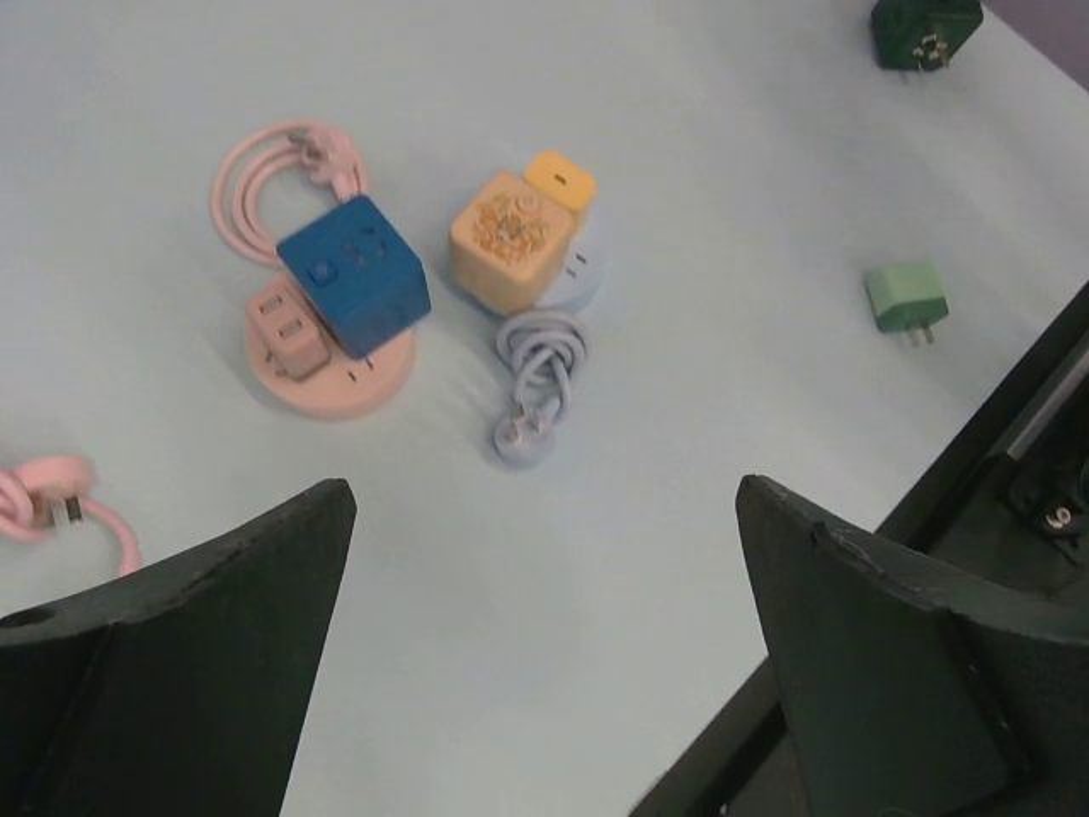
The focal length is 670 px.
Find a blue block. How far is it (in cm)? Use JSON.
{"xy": [353, 264], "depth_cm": 35.9}
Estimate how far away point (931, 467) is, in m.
0.46
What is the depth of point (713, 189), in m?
0.49
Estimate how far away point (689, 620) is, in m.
0.41
